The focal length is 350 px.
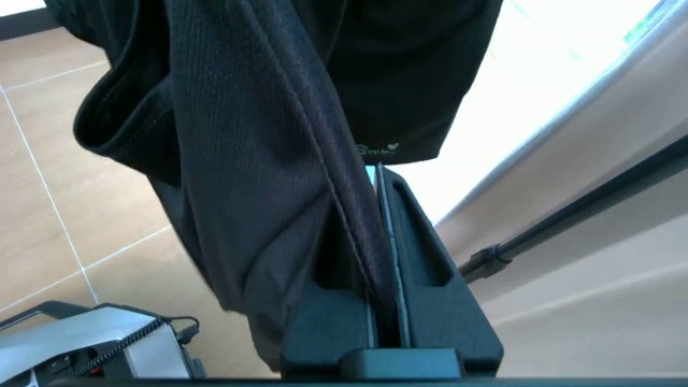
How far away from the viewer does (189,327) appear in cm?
82.8

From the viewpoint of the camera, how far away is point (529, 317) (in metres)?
0.758

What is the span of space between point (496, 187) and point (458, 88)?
0.181 meters

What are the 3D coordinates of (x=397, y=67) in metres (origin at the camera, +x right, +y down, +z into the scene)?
(0.081, -0.196, 0.532)

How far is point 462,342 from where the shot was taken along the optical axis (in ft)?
0.242

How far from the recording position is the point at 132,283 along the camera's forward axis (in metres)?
1.015

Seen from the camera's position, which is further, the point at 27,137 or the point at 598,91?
the point at 27,137

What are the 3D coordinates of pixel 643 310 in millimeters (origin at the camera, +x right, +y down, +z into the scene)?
(452, 174, 522)

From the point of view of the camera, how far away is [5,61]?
4.113 ft

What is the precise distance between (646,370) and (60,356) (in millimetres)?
1112

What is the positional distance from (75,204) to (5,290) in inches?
11.23

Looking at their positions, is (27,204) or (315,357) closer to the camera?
(315,357)

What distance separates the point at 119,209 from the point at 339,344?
125.9 centimetres

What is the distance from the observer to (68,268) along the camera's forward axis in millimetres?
994

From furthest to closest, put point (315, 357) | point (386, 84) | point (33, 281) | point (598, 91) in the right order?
point (33, 281)
point (386, 84)
point (598, 91)
point (315, 357)

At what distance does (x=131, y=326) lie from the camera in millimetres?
765

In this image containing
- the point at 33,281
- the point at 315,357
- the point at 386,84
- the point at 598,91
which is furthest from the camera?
the point at 33,281

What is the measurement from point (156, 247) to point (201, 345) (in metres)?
0.334

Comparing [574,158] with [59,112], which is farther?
[59,112]

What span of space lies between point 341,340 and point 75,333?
0.924 m

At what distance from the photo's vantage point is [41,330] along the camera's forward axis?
0.734 meters

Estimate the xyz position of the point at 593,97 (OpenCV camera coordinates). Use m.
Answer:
(0.290, -0.114, 0.401)

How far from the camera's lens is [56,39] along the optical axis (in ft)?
4.422
